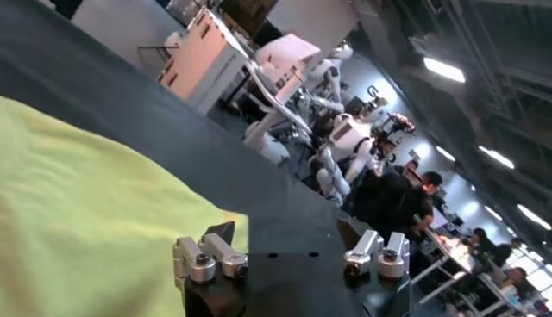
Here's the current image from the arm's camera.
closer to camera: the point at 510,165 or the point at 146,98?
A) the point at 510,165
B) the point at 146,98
B
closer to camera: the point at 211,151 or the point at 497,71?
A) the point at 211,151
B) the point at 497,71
A
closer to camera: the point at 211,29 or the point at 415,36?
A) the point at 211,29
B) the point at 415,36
A
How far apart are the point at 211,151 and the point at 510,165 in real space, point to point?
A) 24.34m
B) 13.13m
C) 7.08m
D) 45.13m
C
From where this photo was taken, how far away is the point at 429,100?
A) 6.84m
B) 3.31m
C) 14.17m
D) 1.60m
A
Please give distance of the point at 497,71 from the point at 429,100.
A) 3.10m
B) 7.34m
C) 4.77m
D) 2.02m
D
